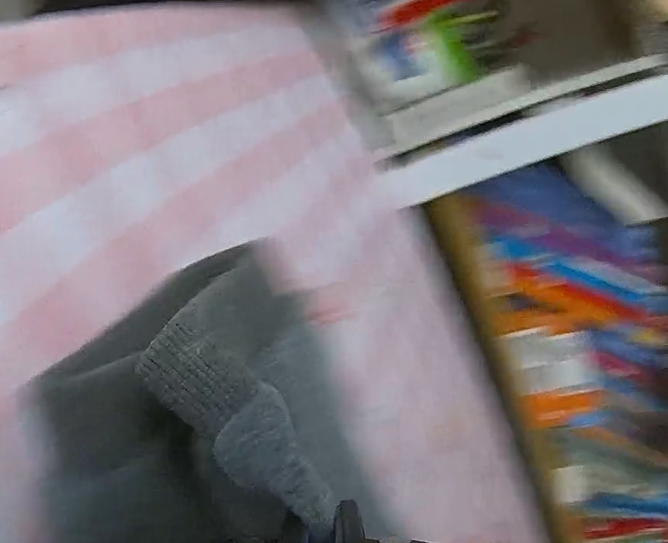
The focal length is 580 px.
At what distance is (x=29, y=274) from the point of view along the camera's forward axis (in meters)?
0.182

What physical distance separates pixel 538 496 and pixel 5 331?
0.753m

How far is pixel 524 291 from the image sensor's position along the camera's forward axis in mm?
658

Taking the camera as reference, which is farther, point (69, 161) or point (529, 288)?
point (529, 288)

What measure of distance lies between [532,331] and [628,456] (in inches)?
11.25

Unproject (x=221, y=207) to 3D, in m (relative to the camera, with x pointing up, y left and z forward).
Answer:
(0.034, 0.058, 0.297)

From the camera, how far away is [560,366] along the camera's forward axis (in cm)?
63.2

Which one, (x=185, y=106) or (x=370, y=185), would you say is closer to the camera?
(x=185, y=106)

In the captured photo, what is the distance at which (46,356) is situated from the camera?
177 mm

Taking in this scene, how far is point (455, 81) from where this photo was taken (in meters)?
0.583

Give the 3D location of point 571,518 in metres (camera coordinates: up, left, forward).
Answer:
(-0.348, -0.351, 0.736)

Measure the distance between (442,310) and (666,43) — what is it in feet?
1.234

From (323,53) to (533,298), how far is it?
14.40 inches

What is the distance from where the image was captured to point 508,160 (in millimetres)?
531

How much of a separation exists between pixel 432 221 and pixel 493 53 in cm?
24.7

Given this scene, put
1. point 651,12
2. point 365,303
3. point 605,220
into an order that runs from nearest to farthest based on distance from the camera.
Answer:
1. point 365,303
2. point 651,12
3. point 605,220

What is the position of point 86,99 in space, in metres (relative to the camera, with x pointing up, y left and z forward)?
(0.080, 0.108, 0.233)

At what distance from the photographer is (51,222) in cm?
19.8

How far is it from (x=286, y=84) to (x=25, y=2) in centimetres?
20.7

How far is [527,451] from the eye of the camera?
2.444 ft

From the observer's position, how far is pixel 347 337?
0.373 meters

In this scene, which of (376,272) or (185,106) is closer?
(185,106)

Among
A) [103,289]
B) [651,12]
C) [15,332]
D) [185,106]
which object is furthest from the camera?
[651,12]
